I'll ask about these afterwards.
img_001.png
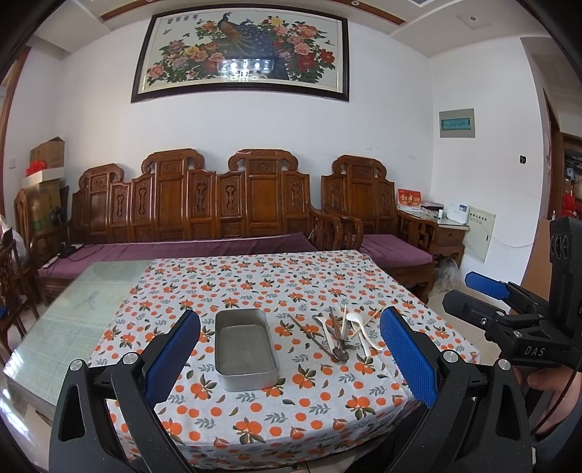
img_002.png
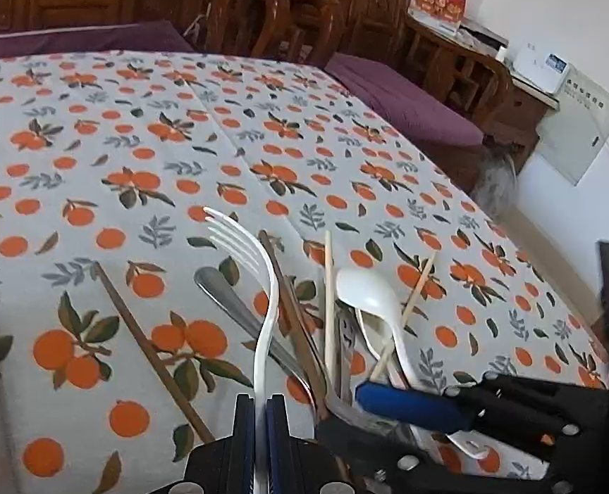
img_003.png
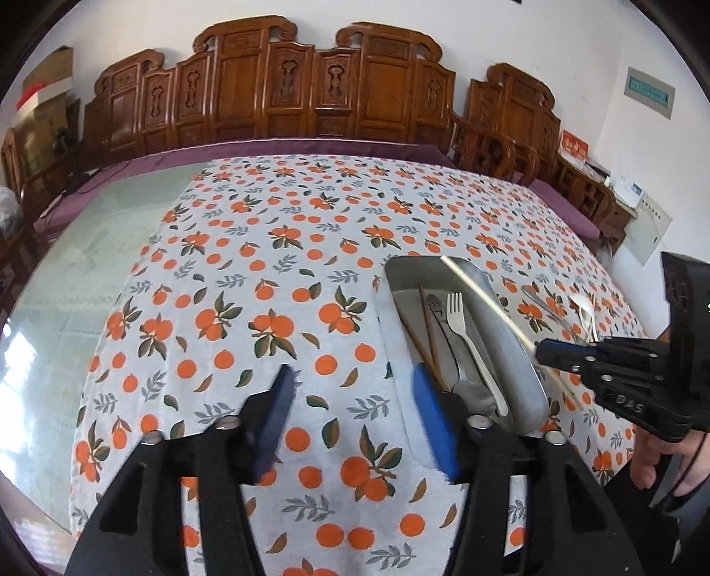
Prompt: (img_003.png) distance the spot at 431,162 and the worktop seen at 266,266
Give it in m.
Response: 0.98 m

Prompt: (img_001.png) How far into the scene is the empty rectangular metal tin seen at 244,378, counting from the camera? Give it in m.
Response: 0.35 m

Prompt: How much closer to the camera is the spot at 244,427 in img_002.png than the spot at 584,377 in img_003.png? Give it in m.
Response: 0.04 m

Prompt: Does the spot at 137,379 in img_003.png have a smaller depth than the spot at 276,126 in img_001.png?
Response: yep

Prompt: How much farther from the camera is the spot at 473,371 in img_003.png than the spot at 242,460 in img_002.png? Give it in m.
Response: 0.18 m

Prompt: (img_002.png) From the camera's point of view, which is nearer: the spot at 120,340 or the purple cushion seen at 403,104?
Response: the spot at 120,340

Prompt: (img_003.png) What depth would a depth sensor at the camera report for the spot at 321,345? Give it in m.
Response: 0.27 m

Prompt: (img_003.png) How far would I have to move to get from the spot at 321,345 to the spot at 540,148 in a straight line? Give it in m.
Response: 1.78 m

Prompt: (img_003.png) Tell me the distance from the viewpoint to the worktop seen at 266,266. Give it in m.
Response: 0.34 m

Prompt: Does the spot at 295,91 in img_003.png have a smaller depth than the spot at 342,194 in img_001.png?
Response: yep

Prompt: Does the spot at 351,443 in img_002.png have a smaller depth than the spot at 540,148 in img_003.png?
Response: yep

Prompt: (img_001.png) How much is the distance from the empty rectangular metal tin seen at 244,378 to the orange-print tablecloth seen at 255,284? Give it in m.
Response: 0.43 m

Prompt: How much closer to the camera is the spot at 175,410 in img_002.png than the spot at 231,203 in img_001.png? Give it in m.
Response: 1.37 m

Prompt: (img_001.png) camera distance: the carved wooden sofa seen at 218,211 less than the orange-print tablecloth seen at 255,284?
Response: nope

